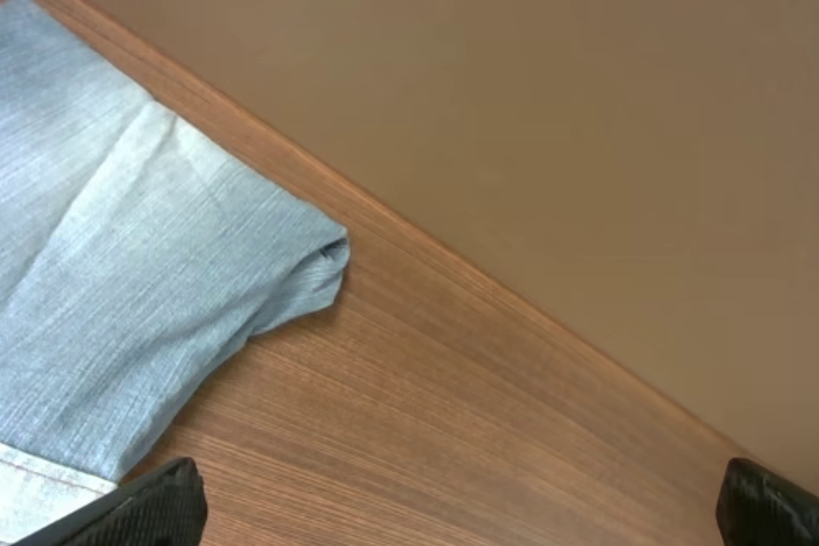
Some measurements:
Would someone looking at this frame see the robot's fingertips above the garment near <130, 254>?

No.

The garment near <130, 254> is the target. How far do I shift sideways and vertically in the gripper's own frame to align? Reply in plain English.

To center the garment near <130, 254> on the tool axis, the gripper moves 19.7 cm to the left and 4.2 cm down.

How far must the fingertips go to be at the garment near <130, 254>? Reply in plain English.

Something like 29.8 cm.

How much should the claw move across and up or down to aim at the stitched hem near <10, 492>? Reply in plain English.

About 19.9 cm to the left and 10.6 cm down.

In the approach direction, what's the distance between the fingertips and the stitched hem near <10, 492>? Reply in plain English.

Roughly 9.8 cm.

